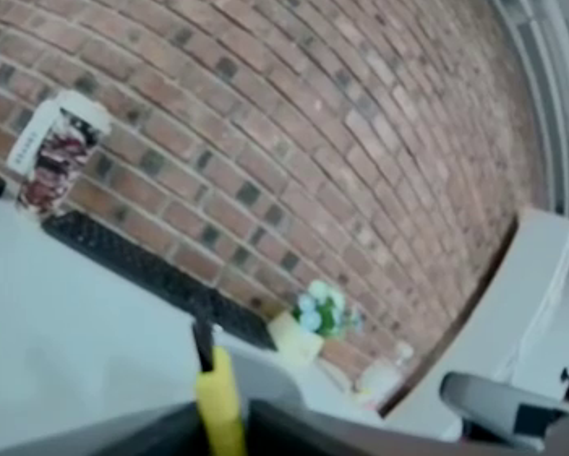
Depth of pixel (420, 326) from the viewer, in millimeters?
904 millimeters
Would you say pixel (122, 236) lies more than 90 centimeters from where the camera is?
no
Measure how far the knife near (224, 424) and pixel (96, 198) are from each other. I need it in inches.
17.9 inches
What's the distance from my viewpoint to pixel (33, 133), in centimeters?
20.6 centimeters
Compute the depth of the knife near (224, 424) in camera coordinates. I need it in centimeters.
7.2 centimeters
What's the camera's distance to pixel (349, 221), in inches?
24.5 inches
